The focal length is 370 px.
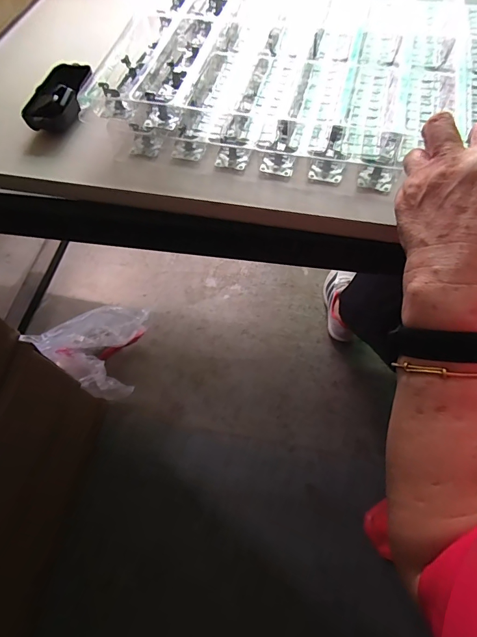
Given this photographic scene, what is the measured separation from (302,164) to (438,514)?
341 mm

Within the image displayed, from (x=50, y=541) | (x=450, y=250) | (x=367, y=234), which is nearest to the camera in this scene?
(x=450, y=250)

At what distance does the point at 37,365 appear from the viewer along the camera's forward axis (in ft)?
2.232

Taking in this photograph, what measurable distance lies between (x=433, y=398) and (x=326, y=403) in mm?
749

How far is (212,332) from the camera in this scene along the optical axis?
1.118m

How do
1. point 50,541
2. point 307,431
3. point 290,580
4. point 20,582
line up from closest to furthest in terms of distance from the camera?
point 20,582, point 50,541, point 290,580, point 307,431

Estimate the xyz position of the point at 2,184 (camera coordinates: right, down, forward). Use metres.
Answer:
(-0.271, -0.154, 0.426)

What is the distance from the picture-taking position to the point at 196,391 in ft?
3.370

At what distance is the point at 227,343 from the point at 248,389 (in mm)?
149

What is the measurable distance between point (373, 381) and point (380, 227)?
74.6 cm

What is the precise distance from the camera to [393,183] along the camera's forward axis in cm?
38.4

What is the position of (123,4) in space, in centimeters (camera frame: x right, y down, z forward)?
(-19.0, -51.8, 61.4)

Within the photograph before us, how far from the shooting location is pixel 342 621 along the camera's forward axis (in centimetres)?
78.0

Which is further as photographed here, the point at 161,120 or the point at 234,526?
the point at 234,526

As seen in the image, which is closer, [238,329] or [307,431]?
[307,431]

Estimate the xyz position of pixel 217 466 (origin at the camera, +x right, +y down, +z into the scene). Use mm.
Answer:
(-53, 371, 927)

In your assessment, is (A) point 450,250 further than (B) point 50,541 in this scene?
No

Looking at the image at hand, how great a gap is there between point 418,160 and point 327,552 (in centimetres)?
85.8

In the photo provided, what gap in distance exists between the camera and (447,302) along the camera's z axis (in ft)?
0.856

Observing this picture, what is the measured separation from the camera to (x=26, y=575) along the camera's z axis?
687 millimetres

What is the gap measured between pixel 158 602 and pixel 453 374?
83.3 centimetres

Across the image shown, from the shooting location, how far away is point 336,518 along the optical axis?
34.33 inches

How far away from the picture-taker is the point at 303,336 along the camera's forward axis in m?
1.105
